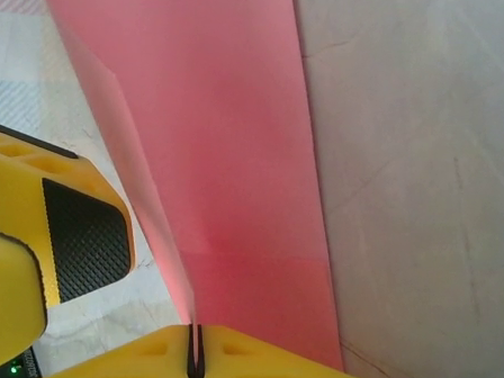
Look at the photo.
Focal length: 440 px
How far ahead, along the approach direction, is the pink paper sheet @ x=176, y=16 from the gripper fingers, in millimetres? 53
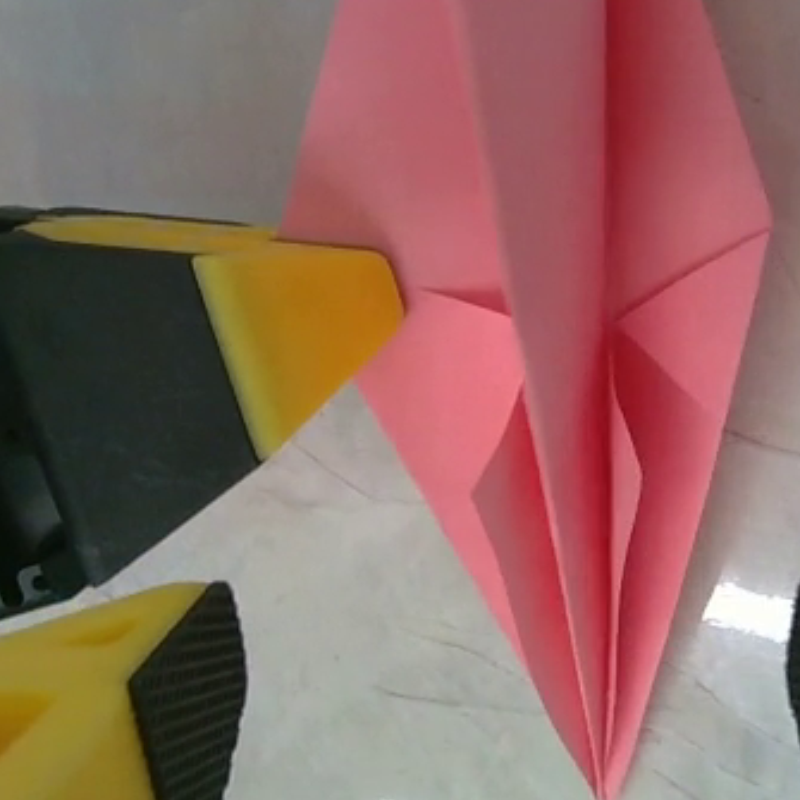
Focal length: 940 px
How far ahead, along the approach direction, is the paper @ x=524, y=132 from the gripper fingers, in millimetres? 65
